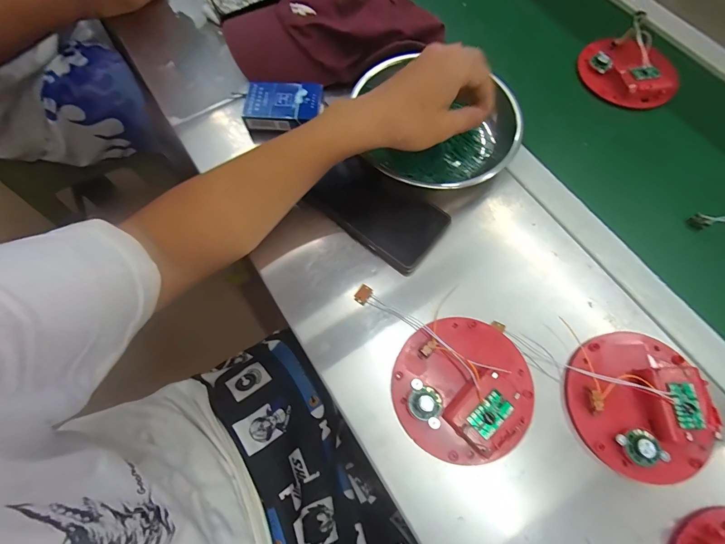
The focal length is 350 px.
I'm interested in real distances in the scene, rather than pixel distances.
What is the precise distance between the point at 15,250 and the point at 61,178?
76.8cm

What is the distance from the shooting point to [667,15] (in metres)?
0.510

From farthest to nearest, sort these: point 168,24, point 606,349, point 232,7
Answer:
point 168,24
point 232,7
point 606,349

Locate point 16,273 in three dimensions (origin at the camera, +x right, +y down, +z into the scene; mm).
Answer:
(-228, 1, 228)

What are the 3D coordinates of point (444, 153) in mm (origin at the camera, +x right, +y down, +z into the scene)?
(95, -137, 401)

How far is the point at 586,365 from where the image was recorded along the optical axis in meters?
0.312

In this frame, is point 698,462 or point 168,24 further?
point 168,24

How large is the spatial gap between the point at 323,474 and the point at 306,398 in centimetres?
8.8

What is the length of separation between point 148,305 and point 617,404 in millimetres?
415

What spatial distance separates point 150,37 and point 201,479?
0.630 meters

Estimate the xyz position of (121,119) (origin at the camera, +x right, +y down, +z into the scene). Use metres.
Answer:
(-0.486, -0.307, 0.697)

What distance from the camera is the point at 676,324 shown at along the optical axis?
0.335m

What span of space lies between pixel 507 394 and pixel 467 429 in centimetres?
4.5

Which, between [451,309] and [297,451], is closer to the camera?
[451,309]

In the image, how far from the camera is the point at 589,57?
0.465 meters

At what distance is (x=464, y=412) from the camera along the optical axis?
28.7 cm

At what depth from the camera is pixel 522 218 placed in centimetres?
37.0

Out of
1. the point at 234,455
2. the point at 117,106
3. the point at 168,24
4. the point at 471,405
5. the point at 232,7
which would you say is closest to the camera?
the point at 471,405

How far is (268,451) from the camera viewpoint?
15.25 inches

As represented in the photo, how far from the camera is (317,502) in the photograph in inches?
15.58

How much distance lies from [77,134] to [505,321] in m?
0.850

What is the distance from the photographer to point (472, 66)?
308 millimetres

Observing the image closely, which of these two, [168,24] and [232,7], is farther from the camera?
[168,24]
